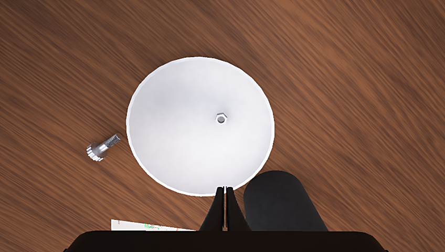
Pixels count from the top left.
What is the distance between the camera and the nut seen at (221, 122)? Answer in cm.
Approximately 26.7 cm.
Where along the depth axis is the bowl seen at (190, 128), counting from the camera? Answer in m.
I'd say 0.275 m.
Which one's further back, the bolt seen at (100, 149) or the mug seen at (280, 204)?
The bolt is more distant.
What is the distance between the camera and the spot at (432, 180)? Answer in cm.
That's 30.0 cm.
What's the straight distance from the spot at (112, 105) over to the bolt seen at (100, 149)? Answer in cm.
Around 5.6 cm.
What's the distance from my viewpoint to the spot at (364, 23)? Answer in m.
Looks like 0.238 m.
